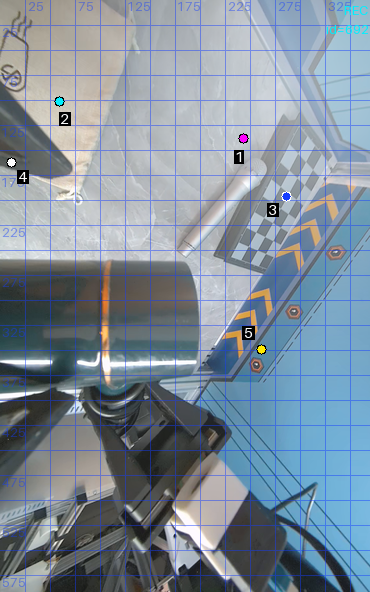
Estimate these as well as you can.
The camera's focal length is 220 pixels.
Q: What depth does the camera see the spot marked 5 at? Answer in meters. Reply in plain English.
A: 0.693 meters or so.
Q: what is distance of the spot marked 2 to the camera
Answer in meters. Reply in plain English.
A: 0.267 meters or so.
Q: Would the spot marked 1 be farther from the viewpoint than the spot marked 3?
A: nope
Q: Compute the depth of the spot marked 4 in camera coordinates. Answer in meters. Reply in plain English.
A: Approximately 0.082 meters.
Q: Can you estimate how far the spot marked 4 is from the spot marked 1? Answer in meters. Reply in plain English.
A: Roughly 0.451 meters in a straight line.
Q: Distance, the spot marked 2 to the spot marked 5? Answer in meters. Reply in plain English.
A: Around 0.698 meters.
